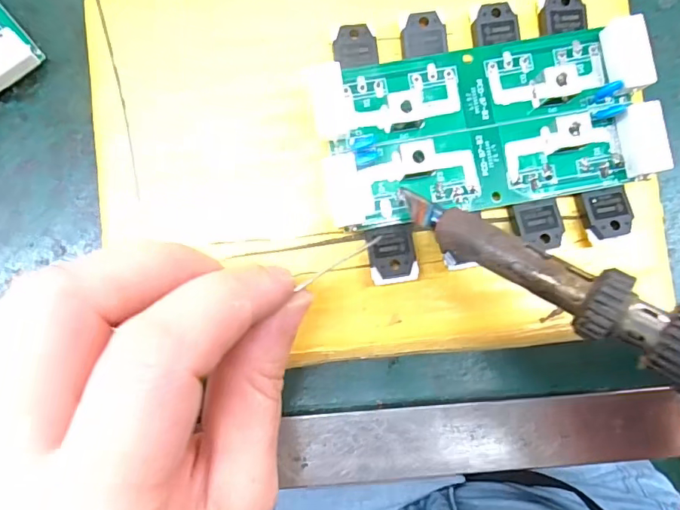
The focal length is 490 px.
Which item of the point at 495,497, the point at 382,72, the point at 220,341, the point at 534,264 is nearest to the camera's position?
the point at 220,341

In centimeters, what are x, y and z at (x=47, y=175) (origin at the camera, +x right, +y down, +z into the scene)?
(-10.9, -3.0, 18.1)

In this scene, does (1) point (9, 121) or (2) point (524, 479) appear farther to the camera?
(2) point (524, 479)

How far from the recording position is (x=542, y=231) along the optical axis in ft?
0.532

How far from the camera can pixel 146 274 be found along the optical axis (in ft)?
0.363

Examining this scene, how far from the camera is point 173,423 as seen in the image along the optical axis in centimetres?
9.5

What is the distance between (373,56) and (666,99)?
0.380ft

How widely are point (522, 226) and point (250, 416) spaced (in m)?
0.105

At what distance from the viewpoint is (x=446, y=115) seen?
162 millimetres

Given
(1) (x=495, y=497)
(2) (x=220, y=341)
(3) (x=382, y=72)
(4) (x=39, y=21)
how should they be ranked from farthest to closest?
(1) (x=495, y=497), (4) (x=39, y=21), (3) (x=382, y=72), (2) (x=220, y=341)

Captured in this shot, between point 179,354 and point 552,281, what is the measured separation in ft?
0.304

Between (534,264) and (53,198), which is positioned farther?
(53,198)

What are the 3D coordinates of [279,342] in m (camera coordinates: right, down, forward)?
(-0.016, 0.023, 0.127)

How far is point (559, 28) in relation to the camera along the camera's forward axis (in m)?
0.169

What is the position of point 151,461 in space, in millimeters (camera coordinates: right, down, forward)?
(-35, 39, 91)

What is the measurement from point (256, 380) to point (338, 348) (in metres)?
0.046

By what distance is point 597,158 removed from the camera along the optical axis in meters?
0.163

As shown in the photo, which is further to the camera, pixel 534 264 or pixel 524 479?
pixel 524 479

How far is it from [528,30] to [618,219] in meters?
0.074

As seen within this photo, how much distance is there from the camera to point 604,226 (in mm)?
163

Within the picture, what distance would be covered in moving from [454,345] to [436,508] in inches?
7.52

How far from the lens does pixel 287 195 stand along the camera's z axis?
0.165m

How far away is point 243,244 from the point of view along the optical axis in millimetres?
166
